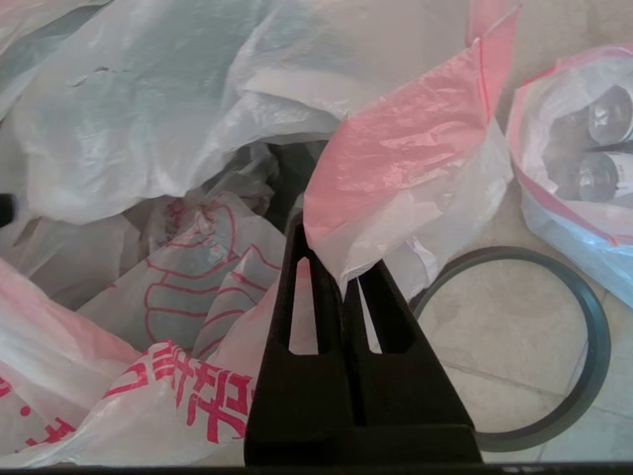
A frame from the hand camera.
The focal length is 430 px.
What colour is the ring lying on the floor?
The ring is dark grey.
Ranking the surface at (x=531, y=351) and the full trash bag at pixel (x=614, y=171) by distance from the camera, which comes out farther?
surface at (x=531, y=351)
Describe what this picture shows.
A black gripper holds the pink and white corner of a plastic bag above a pile of other plastic bags, with a ring on the tiled floor and a bag of clear plastic bottles to the right.
I'd like to know the distance between the full trash bag at pixel (x=614, y=171) and the surface at (x=619, y=447). Give it in cm.
37.7
